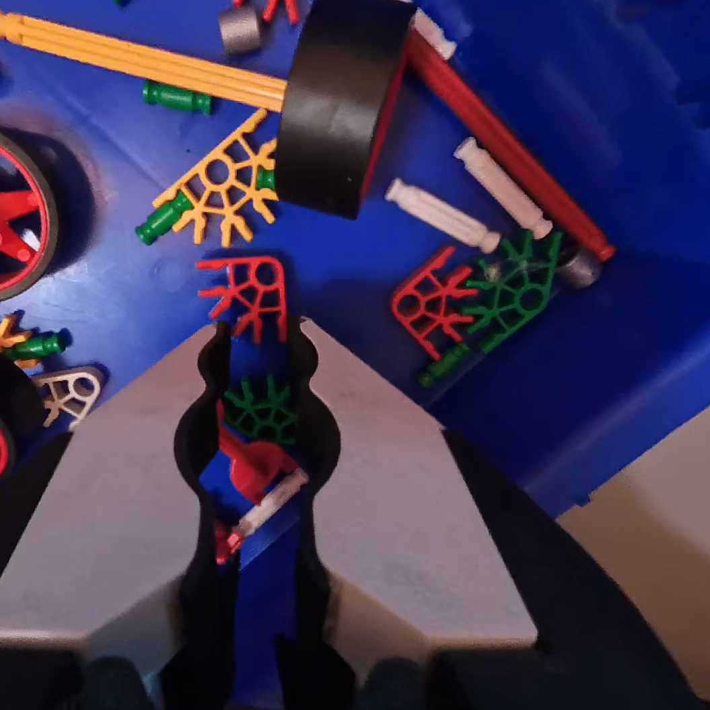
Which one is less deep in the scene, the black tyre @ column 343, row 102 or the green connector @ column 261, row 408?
the black tyre
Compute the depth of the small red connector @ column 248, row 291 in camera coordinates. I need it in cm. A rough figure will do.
16 cm
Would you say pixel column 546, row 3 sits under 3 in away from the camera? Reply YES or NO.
NO
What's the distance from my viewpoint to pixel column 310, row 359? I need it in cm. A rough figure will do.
12 cm
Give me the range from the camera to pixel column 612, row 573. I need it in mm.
213 mm
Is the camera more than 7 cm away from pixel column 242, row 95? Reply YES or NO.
YES
